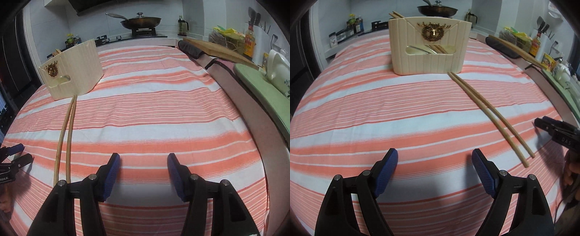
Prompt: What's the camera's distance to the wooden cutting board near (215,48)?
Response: ~9.0 inches

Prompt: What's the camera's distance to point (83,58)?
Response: ~7.8 inches

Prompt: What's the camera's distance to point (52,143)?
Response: ~6.0 inches

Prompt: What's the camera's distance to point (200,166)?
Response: ~4.3 inches

